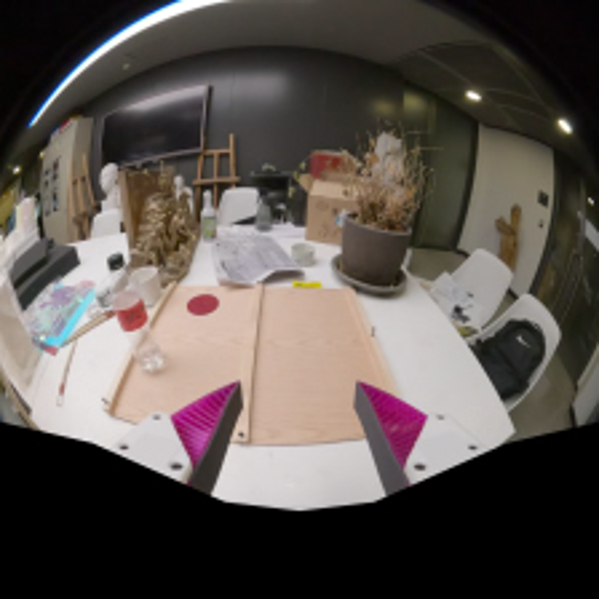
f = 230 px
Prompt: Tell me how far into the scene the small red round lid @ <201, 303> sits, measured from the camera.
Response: about 59.2 centimetres

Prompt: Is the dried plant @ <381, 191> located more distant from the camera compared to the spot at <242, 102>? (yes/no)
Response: no

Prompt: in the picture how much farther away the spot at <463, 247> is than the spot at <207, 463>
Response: about 337.1 centimetres

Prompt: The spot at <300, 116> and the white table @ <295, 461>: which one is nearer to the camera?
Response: the white table @ <295, 461>

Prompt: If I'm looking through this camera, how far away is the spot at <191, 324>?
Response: about 52.2 centimetres

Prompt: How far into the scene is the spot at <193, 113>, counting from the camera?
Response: about 166.9 centimetres

